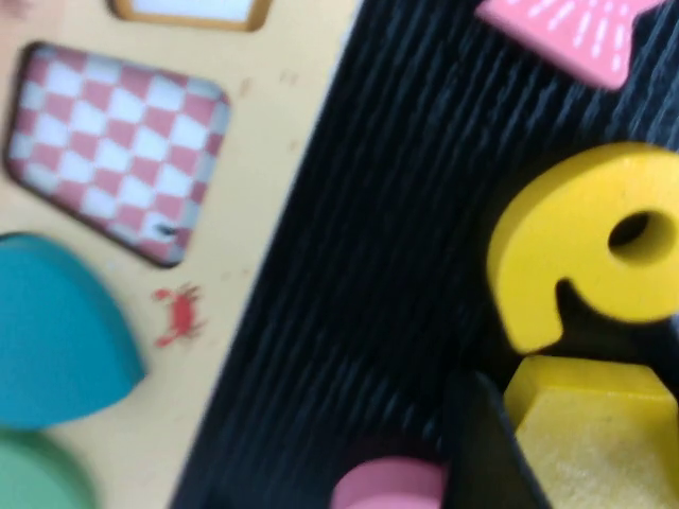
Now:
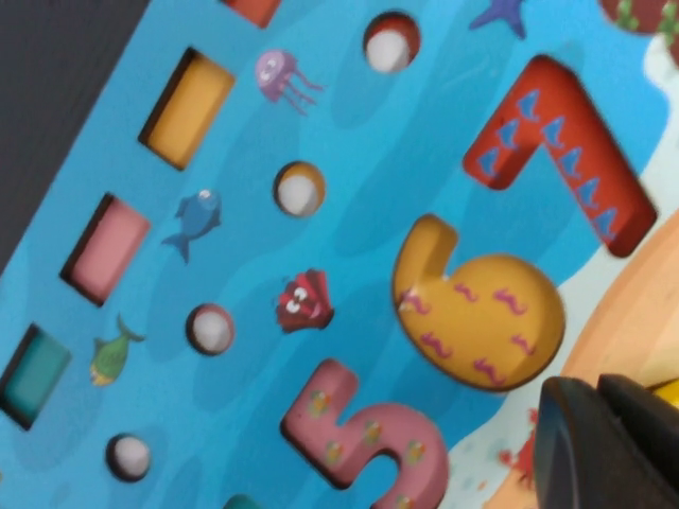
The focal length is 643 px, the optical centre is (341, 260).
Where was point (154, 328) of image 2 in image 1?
out of view
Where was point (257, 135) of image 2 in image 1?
out of view
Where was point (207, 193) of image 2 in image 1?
out of view
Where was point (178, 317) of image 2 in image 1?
out of view
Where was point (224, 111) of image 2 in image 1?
out of view
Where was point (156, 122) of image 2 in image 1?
out of view
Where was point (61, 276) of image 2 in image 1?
out of view
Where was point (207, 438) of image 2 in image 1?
out of view
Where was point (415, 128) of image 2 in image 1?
out of view
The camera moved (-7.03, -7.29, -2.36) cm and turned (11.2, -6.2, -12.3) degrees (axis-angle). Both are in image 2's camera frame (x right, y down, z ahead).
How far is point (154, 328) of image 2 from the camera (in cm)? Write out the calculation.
In image 1: out of view, so can't triangulate
Depth ≈ 15.0 cm
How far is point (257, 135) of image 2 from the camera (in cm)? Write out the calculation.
In image 1: out of view, so can't triangulate
Depth ≈ 14.2 cm
